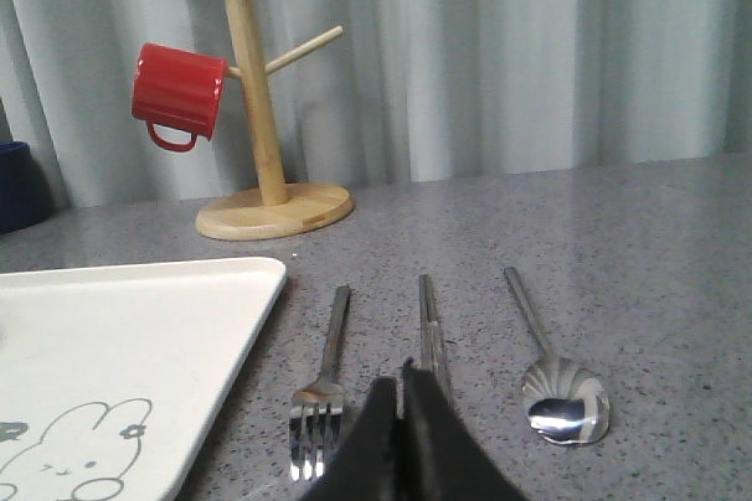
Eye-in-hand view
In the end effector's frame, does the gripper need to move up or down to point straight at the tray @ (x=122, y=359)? Down
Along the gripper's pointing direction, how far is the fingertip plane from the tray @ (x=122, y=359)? 0.210 m
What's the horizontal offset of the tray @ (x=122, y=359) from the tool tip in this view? 0.160 m left
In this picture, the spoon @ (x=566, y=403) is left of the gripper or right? Right
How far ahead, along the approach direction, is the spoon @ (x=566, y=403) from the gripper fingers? 0.130 m
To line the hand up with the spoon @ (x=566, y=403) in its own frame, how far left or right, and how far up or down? 0.072 m right, then 0.085 m down
